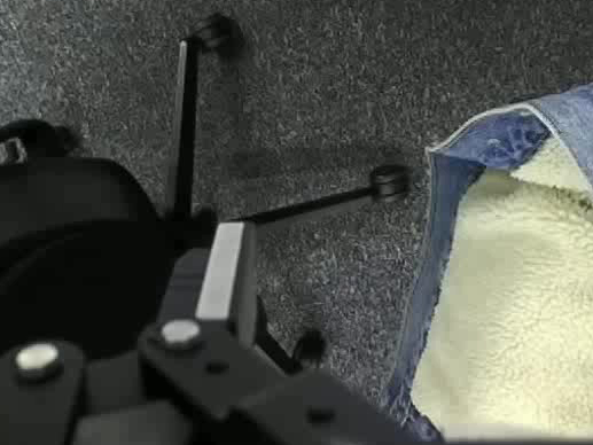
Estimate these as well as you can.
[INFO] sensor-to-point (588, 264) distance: 0.50 metres
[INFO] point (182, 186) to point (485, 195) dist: 0.76 metres
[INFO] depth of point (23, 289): 0.61 metres
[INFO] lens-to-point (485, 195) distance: 0.57 metres
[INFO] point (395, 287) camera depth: 1.38 metres
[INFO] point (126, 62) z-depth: 1.38 metres
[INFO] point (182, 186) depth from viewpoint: 1.26 metres
